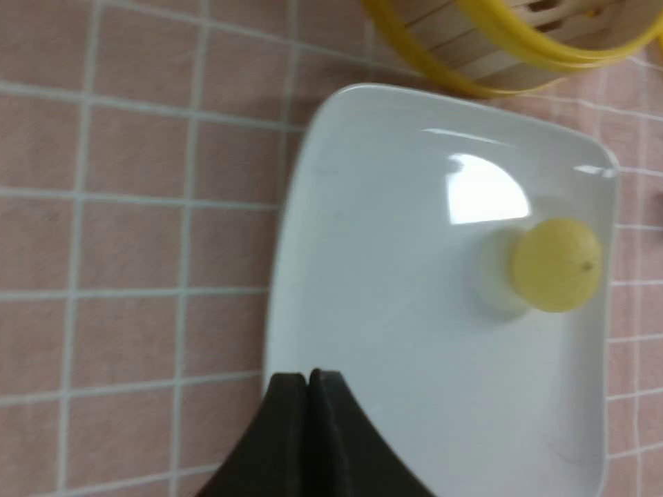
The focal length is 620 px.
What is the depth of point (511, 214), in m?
0.371
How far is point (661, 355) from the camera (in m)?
0.456
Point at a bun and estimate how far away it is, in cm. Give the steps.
Pixel: (554, 264)
Edges: (548, 311), (562, 218)
Size in pixels = √((562 − 548)² + (311 − 218)²) = 94 px
Physical size ≈ 5.3 cm
Depth = focal length × physical size ÷ size in pixels = 620 × 5.3 ÷ 94 = 35.0 cm
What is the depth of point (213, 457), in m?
0.286
